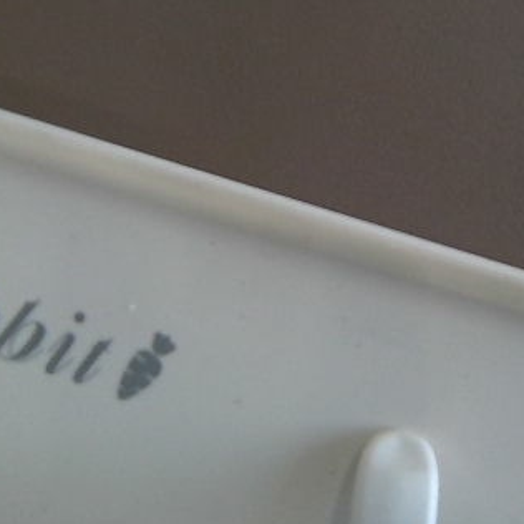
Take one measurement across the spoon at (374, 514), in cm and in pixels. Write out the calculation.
Physical span: about 2.1 cm
Endpoints: (338, 510), (436, 523)
Span in the image = sqrt((436 - 338)^2 + (523 - 510)^2) = 99 px
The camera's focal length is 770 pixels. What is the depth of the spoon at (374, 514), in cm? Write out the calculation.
Depth = focal length * physical span / span in the image = 770 * 2.1 / 99 = 16.3 cm
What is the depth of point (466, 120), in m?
0.170
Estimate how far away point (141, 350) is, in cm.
17.1
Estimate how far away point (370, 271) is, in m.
0.168
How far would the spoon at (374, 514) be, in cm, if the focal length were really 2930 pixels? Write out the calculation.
Depth = focal length * physical span / span in the image = 2930 * 2.1 / 99 = 62.2 cm
